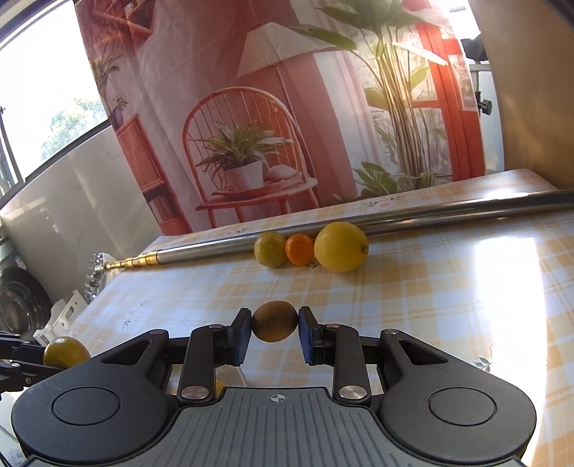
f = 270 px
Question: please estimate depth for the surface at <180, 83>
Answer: about 79.5 centimetres

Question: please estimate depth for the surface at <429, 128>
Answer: about 63.4 centimetres

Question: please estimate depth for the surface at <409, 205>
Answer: about 42.6 centimetres

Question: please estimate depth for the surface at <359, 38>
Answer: about 54.5 centimetres

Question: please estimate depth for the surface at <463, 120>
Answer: about 58.2 centimetres

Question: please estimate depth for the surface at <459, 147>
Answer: about 63.2 centimetres

